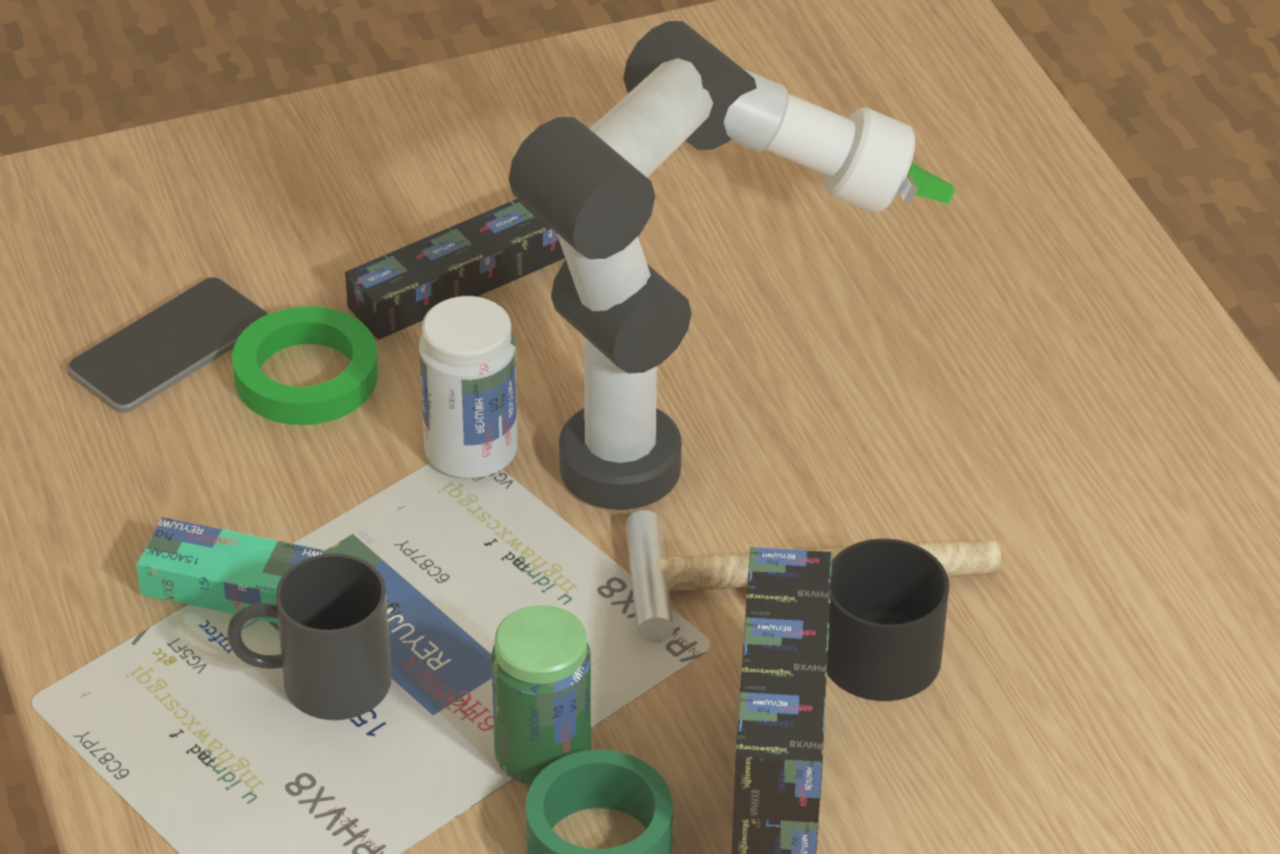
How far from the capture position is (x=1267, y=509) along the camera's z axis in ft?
8.290

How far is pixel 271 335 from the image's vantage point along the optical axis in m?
2.631

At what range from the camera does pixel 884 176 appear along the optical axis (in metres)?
2.564

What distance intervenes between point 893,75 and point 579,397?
0.498 metres

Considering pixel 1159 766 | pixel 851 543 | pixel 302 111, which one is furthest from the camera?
pixel 302 111

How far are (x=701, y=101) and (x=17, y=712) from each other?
0.678 meters

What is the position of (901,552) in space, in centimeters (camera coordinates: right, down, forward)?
(18.9, 9.1, 239.5)

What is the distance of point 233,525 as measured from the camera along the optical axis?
2.505m

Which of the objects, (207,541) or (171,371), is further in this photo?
(171,371)

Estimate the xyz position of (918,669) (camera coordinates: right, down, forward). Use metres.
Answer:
(0.199, 0.173, 2.368)

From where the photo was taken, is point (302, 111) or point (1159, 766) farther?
point (302, 111)

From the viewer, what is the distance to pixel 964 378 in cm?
263.1

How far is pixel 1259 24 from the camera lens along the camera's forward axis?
4.377m

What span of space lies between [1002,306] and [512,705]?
0.644 meters

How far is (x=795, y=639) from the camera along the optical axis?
7.237 ft

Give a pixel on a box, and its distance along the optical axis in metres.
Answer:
(450, 267), 2.663 metres

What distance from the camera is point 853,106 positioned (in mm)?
2884

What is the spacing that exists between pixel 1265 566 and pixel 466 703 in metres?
0.609
